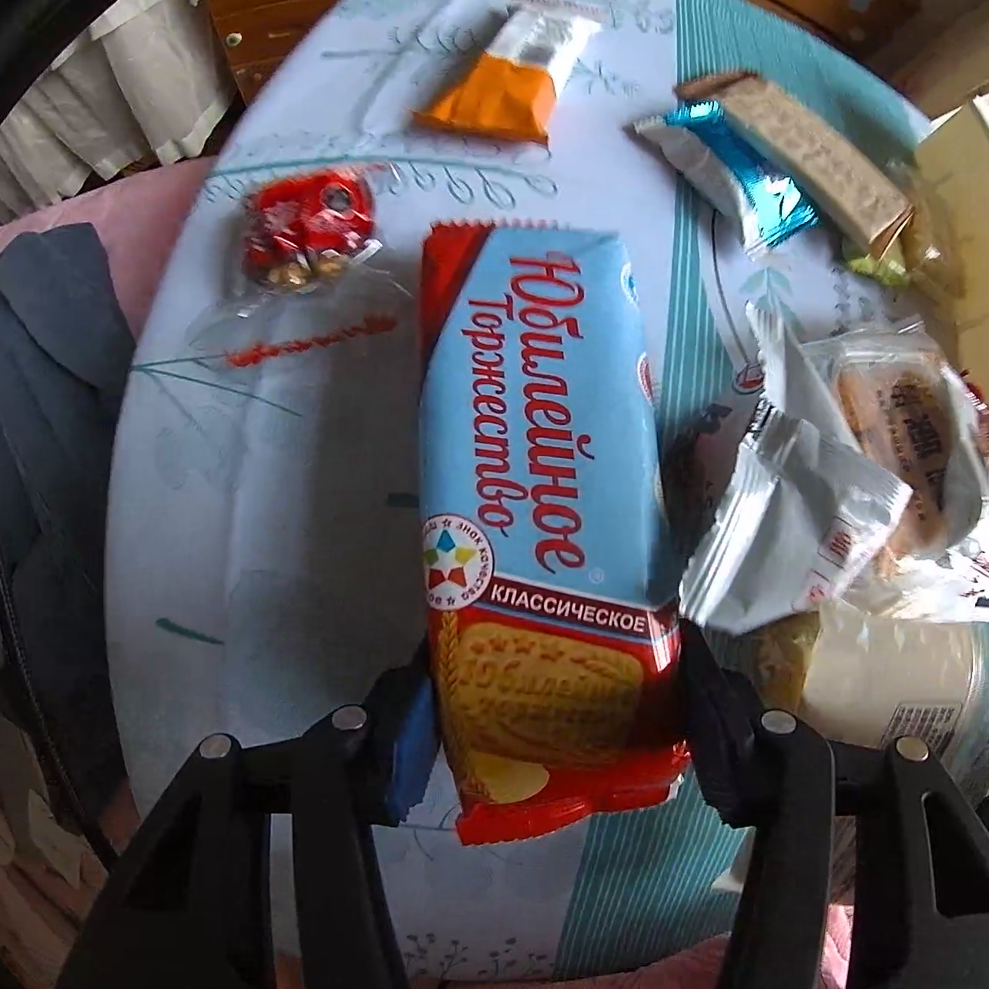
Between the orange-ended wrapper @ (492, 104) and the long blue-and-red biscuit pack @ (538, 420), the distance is fourteen centimetres.
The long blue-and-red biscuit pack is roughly five centimetres across.
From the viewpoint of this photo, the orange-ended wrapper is thirteen centimetres away.
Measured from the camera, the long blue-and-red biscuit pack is ten centimetres away.
